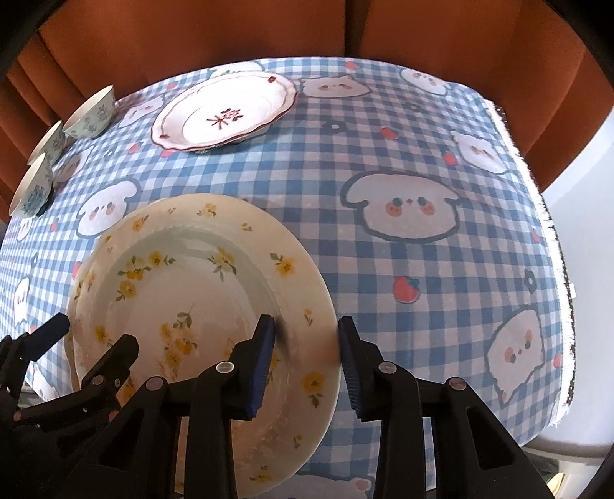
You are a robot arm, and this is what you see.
(1) Compute the depth of pixel (202, 304) in camera coordinates.
Solution: around 13.9cm
(2) Is the camera closer to pixel (166, 238) than to pixel (416, 136)?
Solution: yes
(3) Is pixel (334, 396) set back farther from the camera than pixel (360, 322)?
Solution: no
(4) Need to know how much deeper pixel (482, 164) is than pixel (477, 413).
Solution: around 18.0cm
